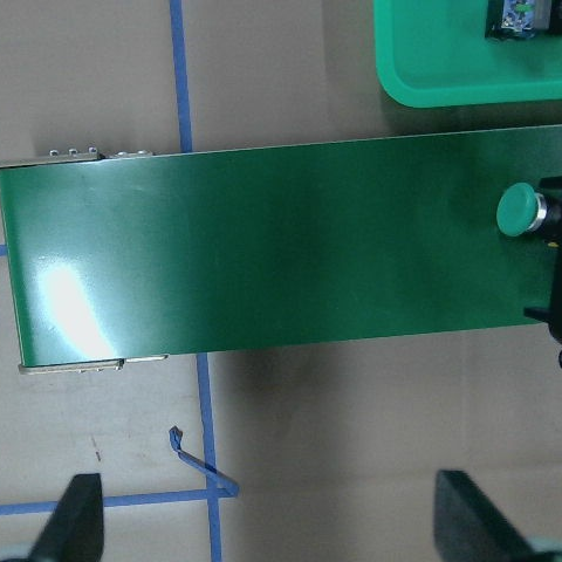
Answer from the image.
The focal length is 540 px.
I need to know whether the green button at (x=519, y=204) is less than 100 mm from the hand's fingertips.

no

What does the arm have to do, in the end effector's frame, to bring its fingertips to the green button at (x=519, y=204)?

right: 193 mm, up: 89 mm and forward: 233 mm

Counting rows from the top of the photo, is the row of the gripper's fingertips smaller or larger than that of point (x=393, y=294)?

larger

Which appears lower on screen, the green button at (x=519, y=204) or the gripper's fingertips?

the gripper's fingertips

